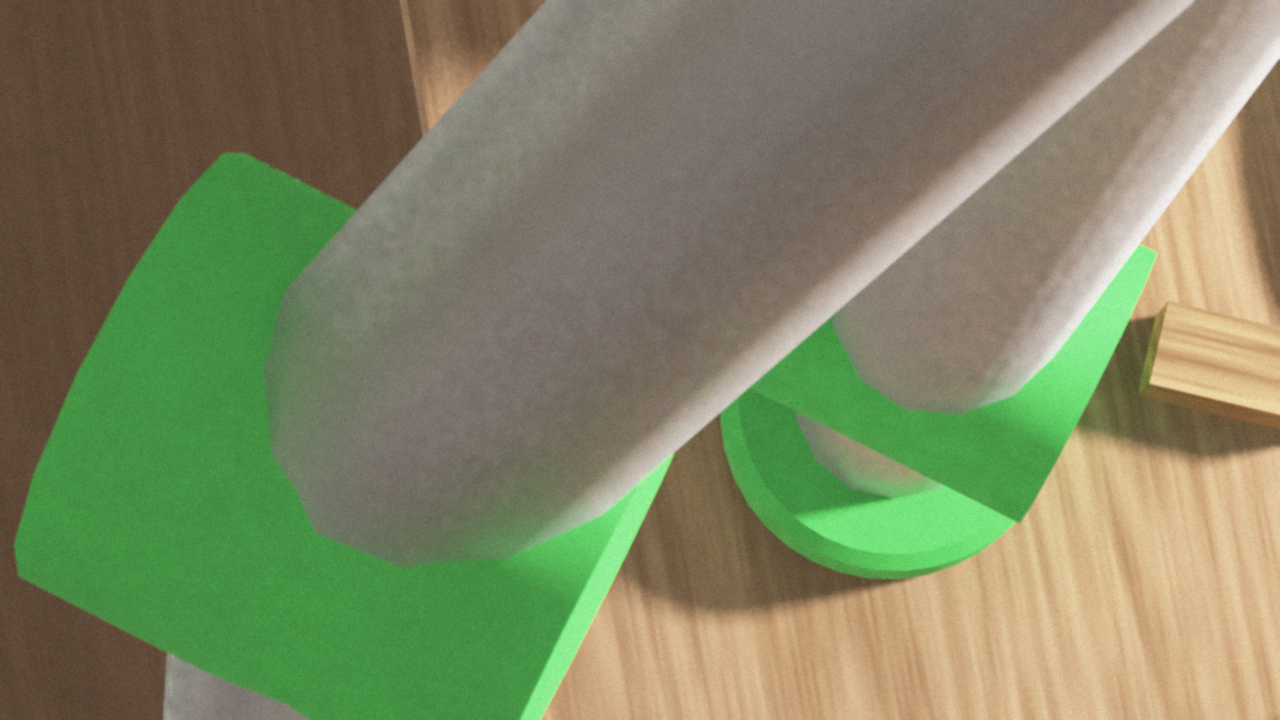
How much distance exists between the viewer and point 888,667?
1.052 m

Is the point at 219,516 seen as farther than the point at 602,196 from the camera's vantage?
Yes

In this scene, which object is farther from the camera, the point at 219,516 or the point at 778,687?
the point at 778,687

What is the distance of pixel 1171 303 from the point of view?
1040 millimetres

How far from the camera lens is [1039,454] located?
2.788 feet

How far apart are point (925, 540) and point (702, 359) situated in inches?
21.65

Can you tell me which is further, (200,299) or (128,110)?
(128,110)

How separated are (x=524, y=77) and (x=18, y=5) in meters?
1.332

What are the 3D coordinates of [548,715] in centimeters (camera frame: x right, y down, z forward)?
(-2.4, 9.5, 105.1)

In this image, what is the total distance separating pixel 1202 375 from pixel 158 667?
0.790 meters

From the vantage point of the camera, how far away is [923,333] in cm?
76.1

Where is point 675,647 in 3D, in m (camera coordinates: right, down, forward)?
(0.009, 0.077, 1.053)

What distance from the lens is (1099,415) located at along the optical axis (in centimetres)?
106.2

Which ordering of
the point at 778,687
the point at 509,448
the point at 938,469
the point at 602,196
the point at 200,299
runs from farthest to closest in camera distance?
1. the point at 778,687
2. the point at 938,469
3. the point at 200,299
4. the point at 509,448
5. the point at 602,196

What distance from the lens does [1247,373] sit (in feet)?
3.405

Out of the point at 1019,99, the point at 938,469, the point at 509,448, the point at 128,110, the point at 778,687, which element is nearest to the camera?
the point at 1019,99

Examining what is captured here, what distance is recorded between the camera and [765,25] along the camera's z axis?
0.430 m

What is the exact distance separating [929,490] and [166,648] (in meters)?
0.488

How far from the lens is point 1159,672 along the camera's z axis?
41.43 inches

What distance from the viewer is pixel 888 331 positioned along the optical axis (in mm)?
782

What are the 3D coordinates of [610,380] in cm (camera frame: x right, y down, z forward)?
(-0.4, 0.3, 48.2)

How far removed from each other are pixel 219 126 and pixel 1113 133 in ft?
4.052
